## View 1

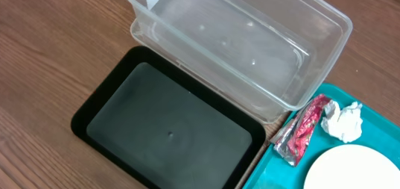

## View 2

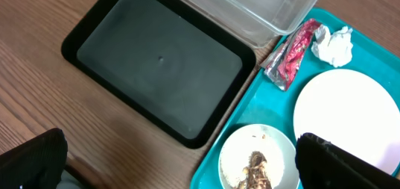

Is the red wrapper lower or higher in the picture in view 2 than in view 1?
higher
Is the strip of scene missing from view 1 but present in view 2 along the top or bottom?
bottom
